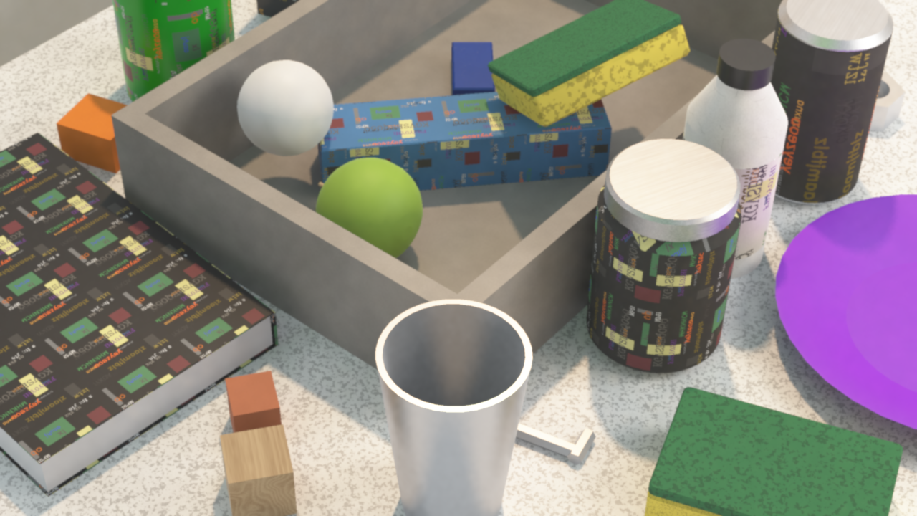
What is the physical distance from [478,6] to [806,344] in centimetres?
39.1

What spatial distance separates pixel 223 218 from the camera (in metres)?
0.893

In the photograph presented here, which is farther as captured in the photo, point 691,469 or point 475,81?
point 475,81

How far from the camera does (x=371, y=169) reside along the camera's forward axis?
0.896m

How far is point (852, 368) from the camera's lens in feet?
2.827

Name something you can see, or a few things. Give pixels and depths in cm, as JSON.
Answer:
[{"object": "jar", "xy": [663, 255], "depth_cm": 80.6}, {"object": "hex key", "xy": [558, 444], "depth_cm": 82.4}]

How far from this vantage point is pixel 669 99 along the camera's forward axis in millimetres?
1053

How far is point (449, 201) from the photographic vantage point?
0.973 m

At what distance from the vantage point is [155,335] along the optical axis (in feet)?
2.794

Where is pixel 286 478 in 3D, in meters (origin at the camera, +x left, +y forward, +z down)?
(0.084, 0.777, 0.108)

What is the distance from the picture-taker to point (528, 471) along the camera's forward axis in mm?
819

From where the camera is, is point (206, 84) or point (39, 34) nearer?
point (206, 84)

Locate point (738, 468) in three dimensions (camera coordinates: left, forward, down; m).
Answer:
(-0.137, 0.778, 0.103)

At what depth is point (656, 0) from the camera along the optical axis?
1.095 metres

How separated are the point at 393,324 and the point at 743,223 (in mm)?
251

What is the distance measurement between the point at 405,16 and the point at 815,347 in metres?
0.381

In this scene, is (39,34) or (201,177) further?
(39,34)

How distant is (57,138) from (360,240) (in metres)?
0.282
